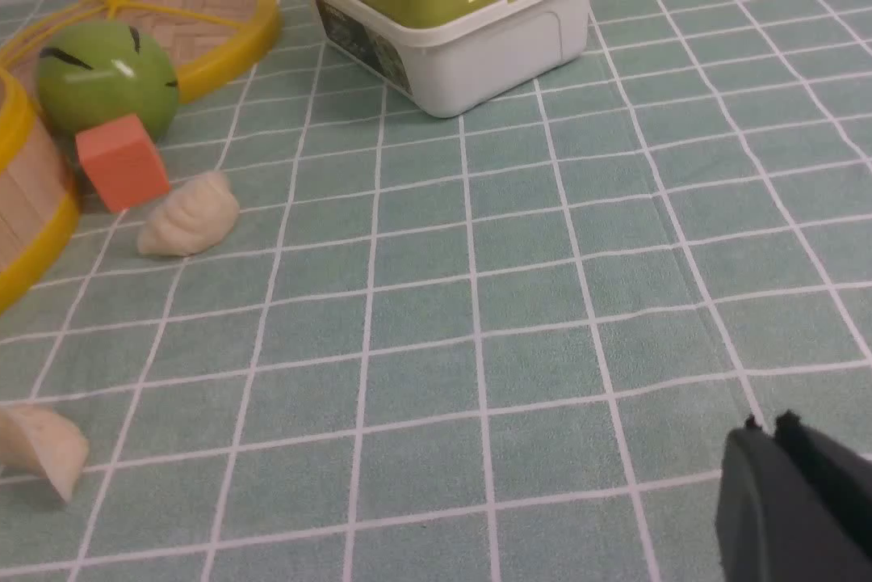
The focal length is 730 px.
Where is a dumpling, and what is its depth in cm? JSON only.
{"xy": [191, 221], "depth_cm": 37.3}
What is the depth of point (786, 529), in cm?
9.1
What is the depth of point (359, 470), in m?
0.269
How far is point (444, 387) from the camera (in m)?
0.291
